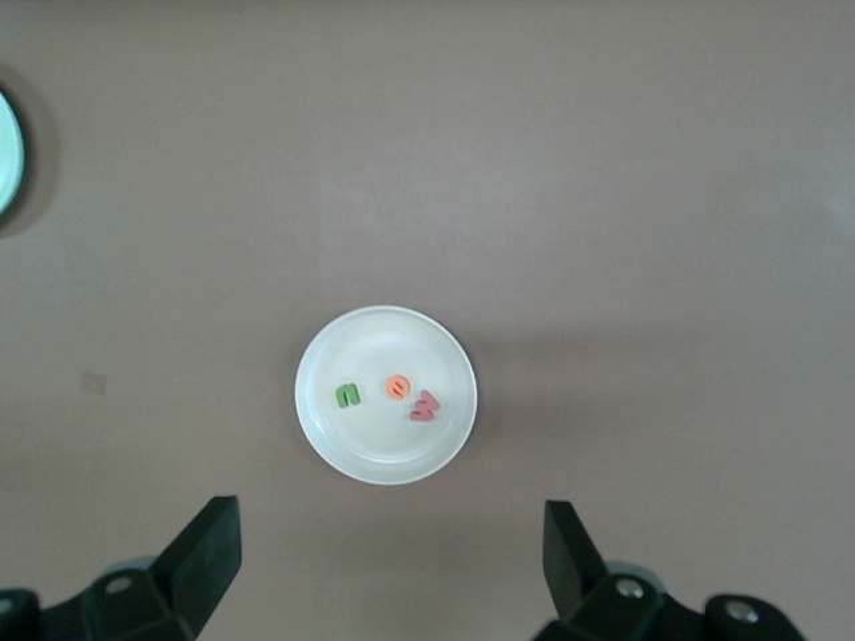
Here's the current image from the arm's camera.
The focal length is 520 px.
For my lab report, what is the width of the beige plate seen at <386, 458>? Tell me briefly.
About 19.9 centimetres, judging by the image.

